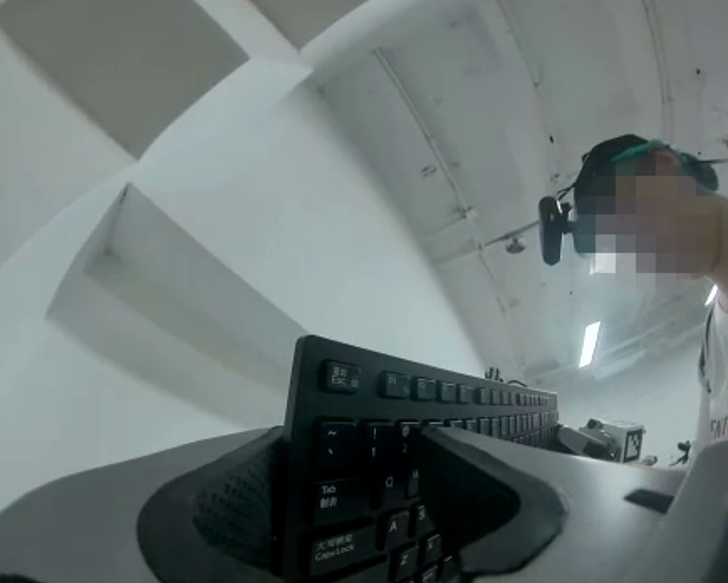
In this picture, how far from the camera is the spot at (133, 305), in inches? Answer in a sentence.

The spot at (133, 305) lies at roughly 12.8 in from the camera.

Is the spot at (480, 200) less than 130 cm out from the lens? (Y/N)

N

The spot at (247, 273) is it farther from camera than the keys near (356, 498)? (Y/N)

Y

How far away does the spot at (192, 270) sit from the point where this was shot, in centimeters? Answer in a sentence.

The spot at (192, 270) has a depth from the camera of 33.9 cm.

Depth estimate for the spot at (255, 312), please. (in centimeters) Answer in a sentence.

The spot at (255, 312) lies at roughly 40.2 cm from the camera.

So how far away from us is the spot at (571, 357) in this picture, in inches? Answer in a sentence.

The estimated depth of the spot at (571, 357) from the camera is 137.6 in.

